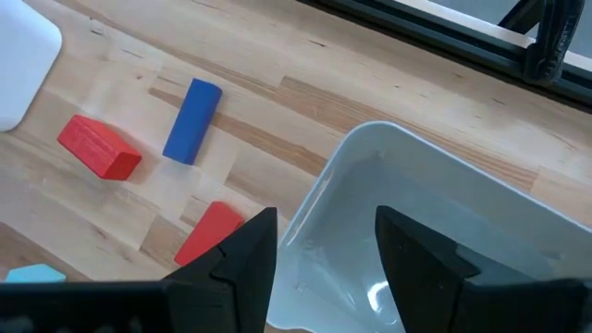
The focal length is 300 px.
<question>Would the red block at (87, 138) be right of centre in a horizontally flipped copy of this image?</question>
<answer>yes</answer>
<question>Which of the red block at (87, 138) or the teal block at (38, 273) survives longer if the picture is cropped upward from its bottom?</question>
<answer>the red block</answer>
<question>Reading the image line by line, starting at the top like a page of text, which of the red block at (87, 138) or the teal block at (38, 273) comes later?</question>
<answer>the teal block</answer>
